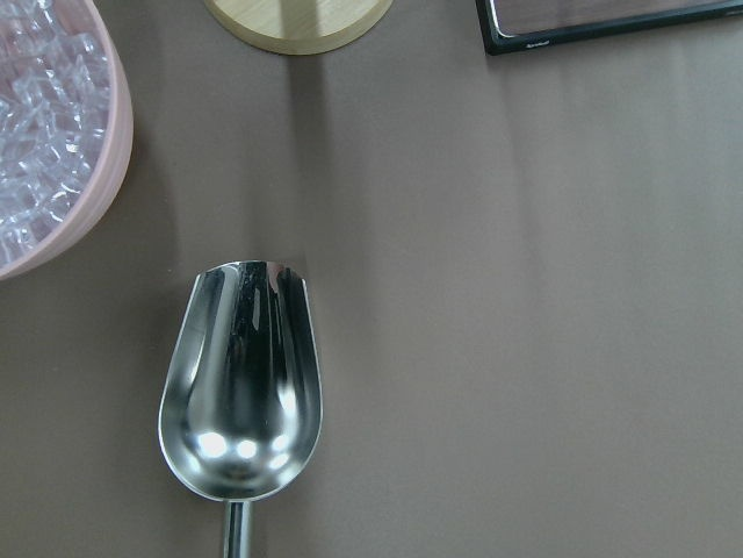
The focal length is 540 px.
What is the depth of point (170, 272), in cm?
36.1
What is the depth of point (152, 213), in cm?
36.2
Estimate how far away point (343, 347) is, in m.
0.364
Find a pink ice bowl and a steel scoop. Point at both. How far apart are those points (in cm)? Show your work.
Pink ice bowl: at (47, 140), depth ≈ 31.3 cm
Steel scoop: at (238, 385), depth ≈ 32.8 cm
Gap in the image plane ≈ 18.2 cm
Depth gap = 32.8 - 31.3 = 1.5 cm
Distance = √(gap in the image plane² + depth gap²) = √(18.2² + 1.5²) = 18.3 cm
